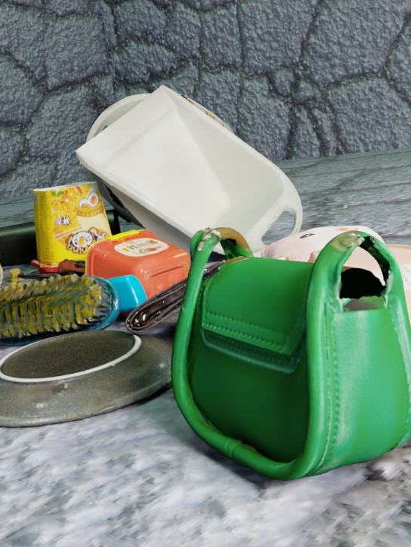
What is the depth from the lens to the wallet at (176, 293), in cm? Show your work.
Edge pixels: (125, 327), (225, 261)
True size across the view: about 10.2 cm
Size in the image = sqrt((225 - 125)^2 + (327 - 261)^2) = 120 px
Focal length: about 700 px
Distance = focal length * true size / size in the image = 700 * 10.2 / 120 = 59.5 cm
